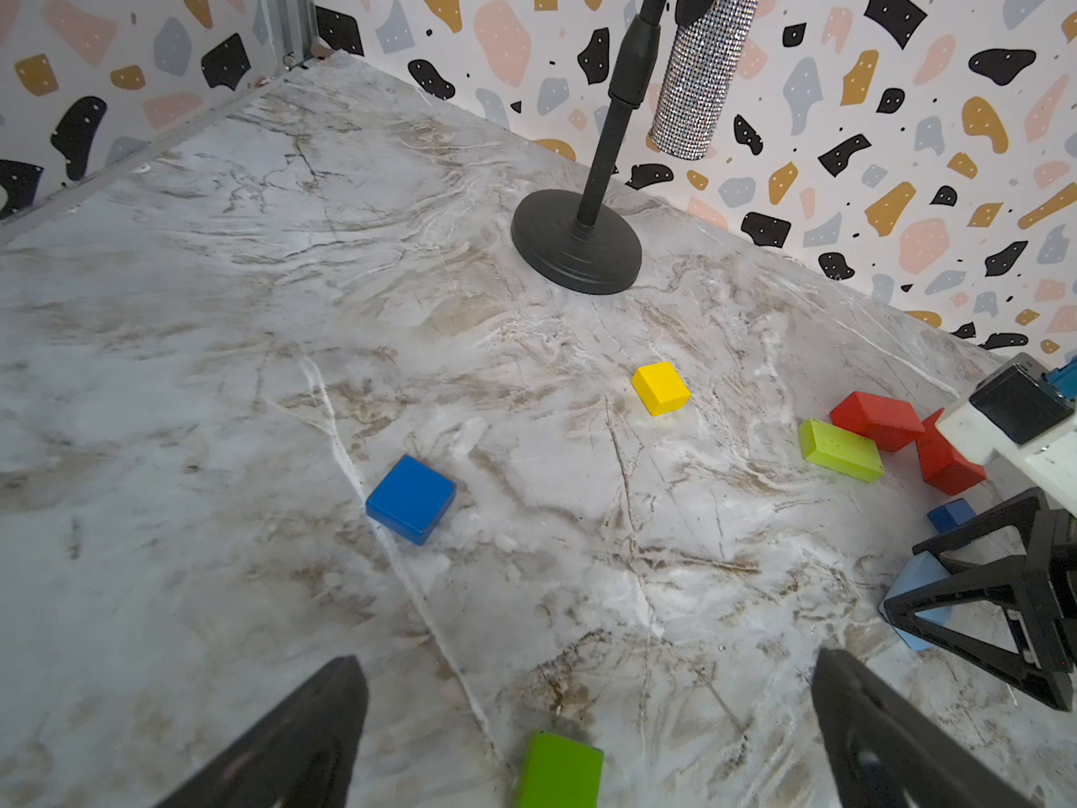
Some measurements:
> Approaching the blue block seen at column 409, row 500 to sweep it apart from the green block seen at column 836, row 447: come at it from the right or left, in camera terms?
Right
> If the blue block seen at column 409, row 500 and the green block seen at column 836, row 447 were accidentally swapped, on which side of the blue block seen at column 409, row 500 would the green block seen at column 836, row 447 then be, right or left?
Left
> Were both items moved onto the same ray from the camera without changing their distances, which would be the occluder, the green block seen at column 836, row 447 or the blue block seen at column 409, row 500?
The blue block
